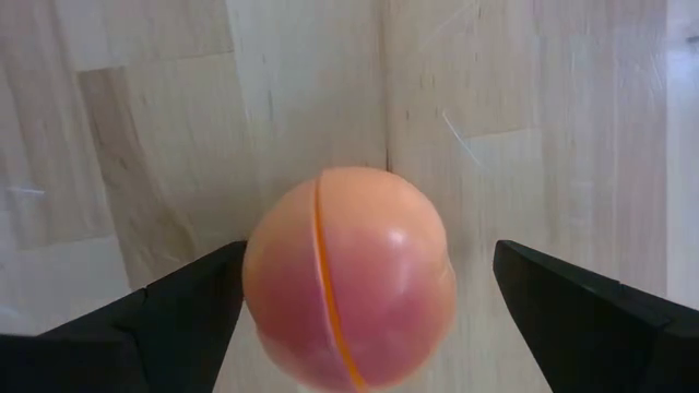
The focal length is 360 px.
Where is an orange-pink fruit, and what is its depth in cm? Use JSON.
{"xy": [351, 283], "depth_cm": 7.7}
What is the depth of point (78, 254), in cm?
10.5
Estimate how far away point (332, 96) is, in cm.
10.5
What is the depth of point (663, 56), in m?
0.11
